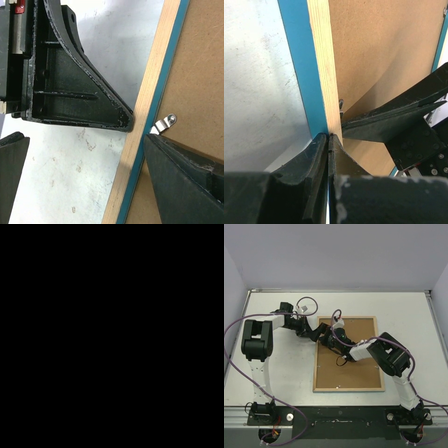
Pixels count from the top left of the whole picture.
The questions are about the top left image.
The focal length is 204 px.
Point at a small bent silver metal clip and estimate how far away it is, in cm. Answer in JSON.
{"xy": [163, 125], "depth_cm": 14.0}
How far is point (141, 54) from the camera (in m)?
0.187
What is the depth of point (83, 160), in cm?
22.7
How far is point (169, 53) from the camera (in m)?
0.141
